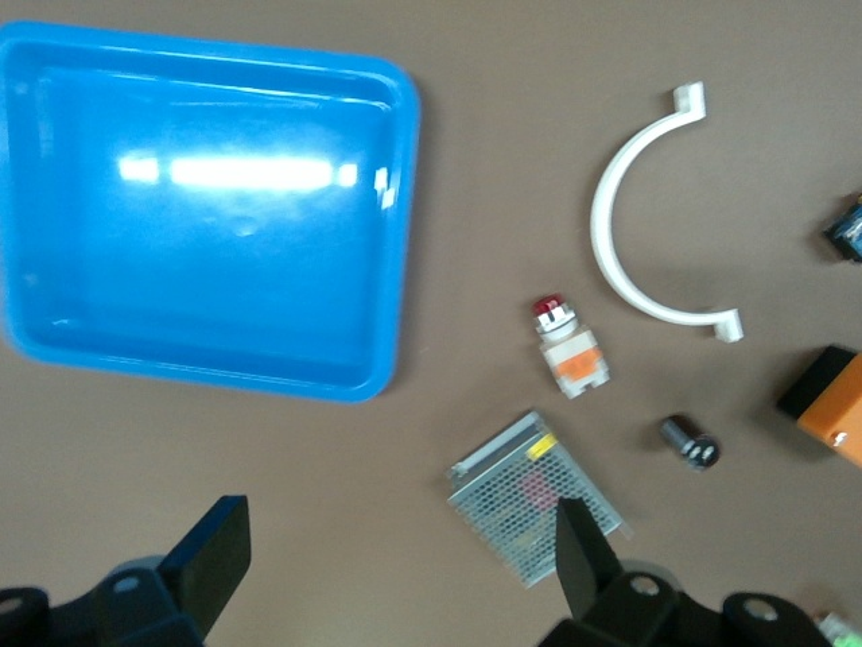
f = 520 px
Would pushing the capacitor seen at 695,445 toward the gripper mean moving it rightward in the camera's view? No
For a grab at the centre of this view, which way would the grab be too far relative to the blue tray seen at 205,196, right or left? Right
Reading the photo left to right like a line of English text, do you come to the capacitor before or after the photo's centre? After
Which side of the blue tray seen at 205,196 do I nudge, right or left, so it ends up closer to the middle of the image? Left
